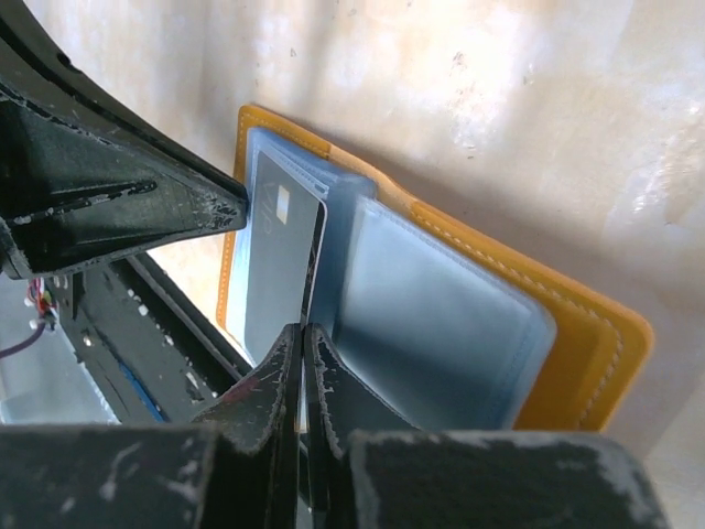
(1) Using depth, how far is the surface at x=646, y=203 from the surface at x=516, y=334 (cm)? Format: JSON
Solution: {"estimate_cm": 3.8}
(2) dist the surface at x=553, y=322 to the surface at x=640, y=453 (cm)? Format: JSON
Solution: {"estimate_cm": 3.8}
(3) The surface at x=573, y=174 is how far from the camera (cm)? Format: JSON
Solution: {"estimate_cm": 11.2}
(4) How far does the surface at x=672, y=187 lie from the point of view of this shot (cm)? Format: JSON
Solution: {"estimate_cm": 10.0}
